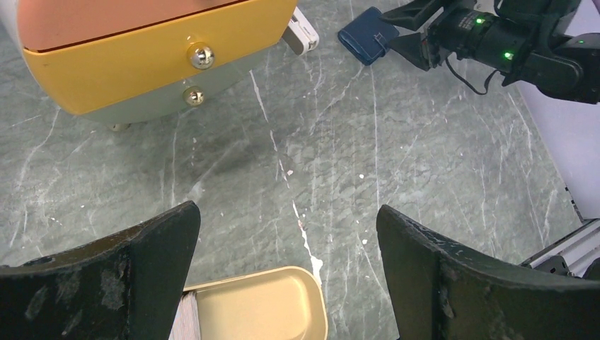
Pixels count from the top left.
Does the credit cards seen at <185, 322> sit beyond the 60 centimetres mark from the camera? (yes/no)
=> no
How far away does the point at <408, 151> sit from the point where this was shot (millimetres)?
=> approximately 502 millimetres
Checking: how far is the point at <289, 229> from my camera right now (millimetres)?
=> approximately 391 millimetres
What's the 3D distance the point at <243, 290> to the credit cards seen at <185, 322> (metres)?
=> approximately 0.088 metres
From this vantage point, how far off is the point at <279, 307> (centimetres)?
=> approximately 35.9 centimetres
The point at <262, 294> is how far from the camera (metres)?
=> approximately 0.356 metres
